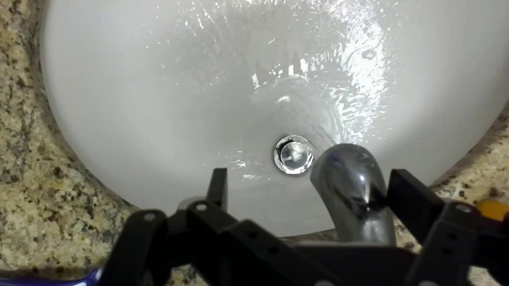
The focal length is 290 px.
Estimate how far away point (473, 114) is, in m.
0.24
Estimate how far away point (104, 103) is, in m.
0.24
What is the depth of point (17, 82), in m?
0.23
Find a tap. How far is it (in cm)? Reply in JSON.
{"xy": [347, 178], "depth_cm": 16.6}
